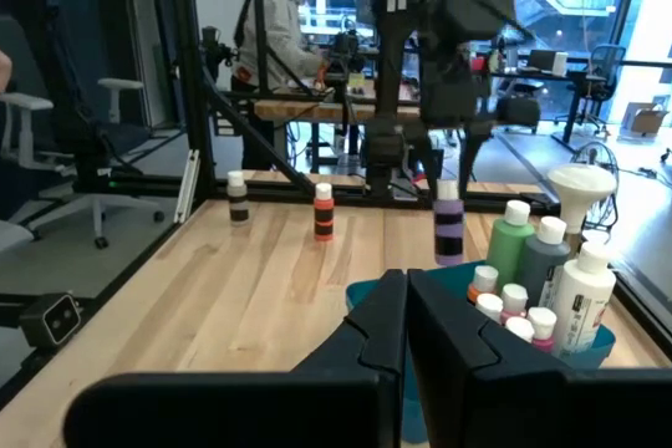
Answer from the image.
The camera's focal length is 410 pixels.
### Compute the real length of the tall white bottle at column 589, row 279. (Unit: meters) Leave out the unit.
0.118

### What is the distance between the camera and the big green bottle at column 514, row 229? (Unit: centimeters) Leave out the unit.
48.1

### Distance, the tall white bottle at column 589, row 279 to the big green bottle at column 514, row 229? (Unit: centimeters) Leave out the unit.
10.9

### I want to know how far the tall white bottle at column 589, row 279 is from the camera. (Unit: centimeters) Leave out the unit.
39.3

